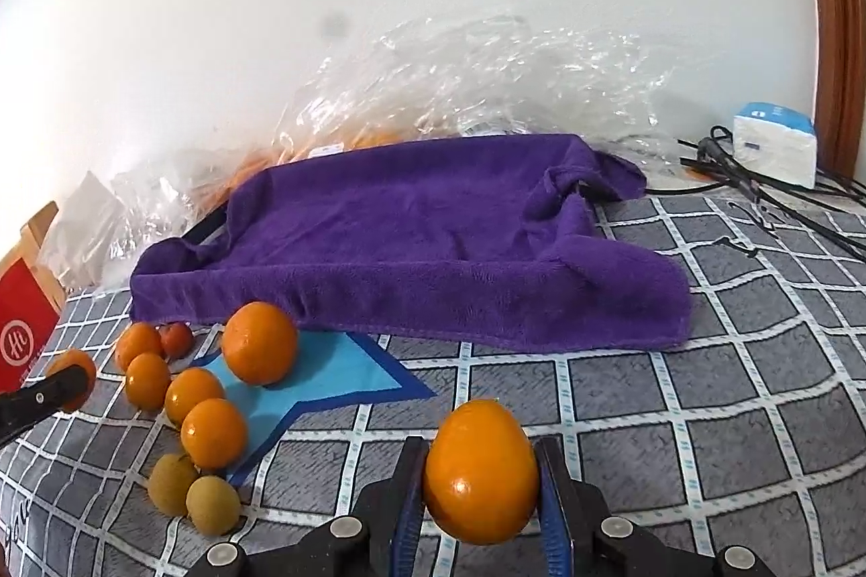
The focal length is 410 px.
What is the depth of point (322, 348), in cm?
20.7
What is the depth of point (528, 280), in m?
0.169
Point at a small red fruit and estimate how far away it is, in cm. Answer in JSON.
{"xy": [177, 338], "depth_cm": 21.6}
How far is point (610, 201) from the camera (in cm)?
27.2
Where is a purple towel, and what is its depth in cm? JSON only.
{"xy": [419, 236], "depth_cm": 26.7}
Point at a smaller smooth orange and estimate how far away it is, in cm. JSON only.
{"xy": [480, 478], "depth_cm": 9.4}
